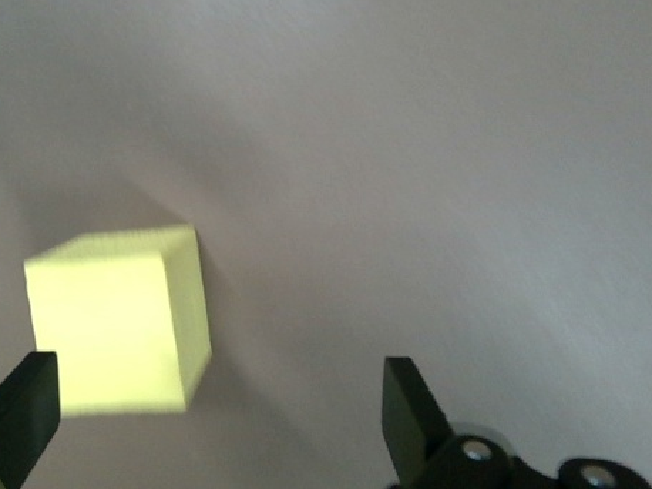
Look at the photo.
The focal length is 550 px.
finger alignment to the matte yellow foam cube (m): left 0.046, up 0.008
